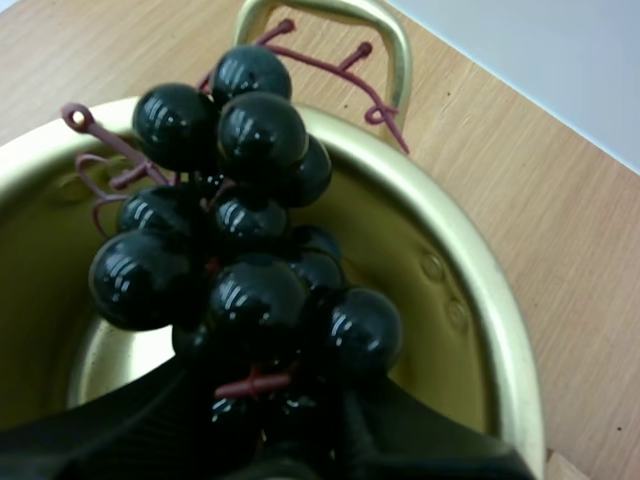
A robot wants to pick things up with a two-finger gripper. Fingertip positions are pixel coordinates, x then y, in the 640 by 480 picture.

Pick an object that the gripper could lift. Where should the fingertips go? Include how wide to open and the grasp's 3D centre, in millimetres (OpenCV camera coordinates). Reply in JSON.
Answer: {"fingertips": [[244, 53], [411, 134]], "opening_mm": 83, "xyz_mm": [1, -67, 172]}

